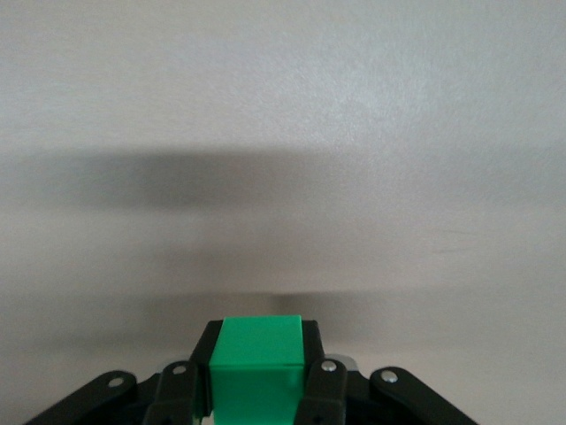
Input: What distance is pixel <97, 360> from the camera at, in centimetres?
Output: 19.6 cm.
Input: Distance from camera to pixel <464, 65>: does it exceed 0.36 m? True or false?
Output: False
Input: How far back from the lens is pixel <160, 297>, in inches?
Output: Somewhere near 7.4 in.
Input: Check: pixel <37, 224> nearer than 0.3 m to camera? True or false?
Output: True
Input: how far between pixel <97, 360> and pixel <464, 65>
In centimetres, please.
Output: It's about 25.1 cm.
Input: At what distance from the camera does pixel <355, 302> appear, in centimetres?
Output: Estimated at 18.9 cm.
